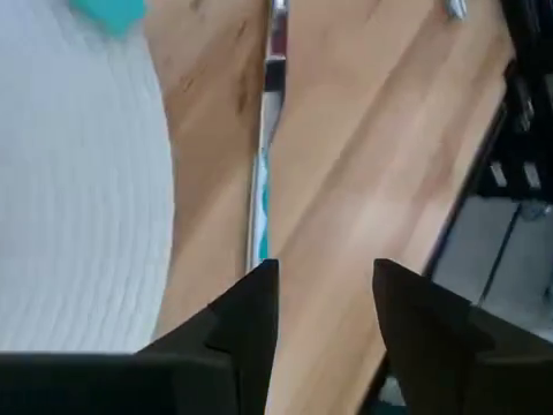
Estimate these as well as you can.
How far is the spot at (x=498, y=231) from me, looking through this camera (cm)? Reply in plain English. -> The camera is separated from the spot at (x=498, y=231) by 210.5 cm.
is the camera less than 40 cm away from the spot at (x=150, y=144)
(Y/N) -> Y.
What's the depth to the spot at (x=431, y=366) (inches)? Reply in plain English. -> The z-distance from the camera to the spot at (x=431, y=366) is 2.8 in.
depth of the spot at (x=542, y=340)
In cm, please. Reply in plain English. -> The z-distance from the camera to the spot at (x=542, y=340) is 5.9 cm.
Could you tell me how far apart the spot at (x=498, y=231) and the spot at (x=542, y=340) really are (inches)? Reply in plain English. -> The estimated distance from the spot at (x=542, y=340) to the spot at (x=498, y=231) is 94.5 in.
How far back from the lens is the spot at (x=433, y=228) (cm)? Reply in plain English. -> The spot at (x=433, y=228) is at a depth of 31.6 cm.
